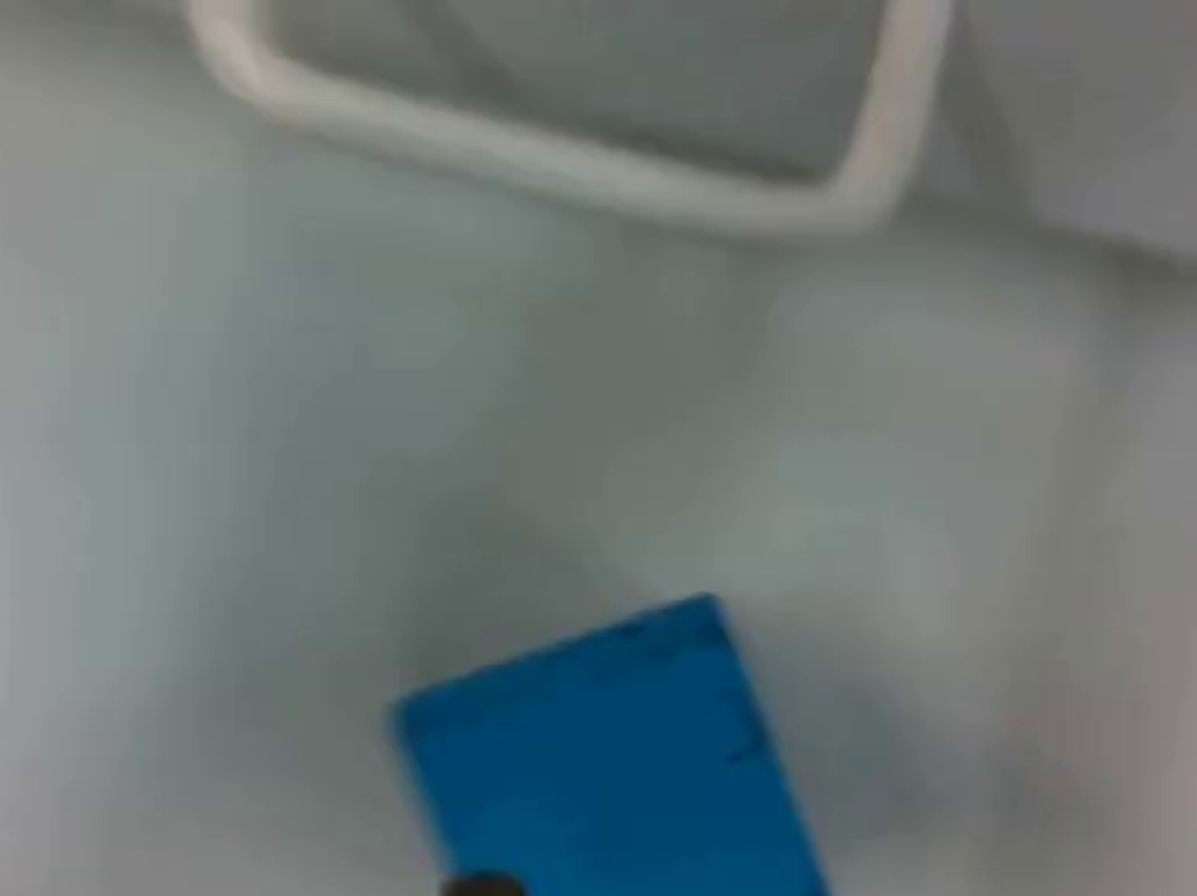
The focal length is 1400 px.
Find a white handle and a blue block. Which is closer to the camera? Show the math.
White handle: at (276, 86), depth ≈ 13.6 cm
Blue block: at (599, 767), depth ≈ 19.8 cm
Depths: 13.6 < 19.8
Answer: white handle
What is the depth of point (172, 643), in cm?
26.3
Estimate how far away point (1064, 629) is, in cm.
26.4
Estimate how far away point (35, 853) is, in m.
0.257
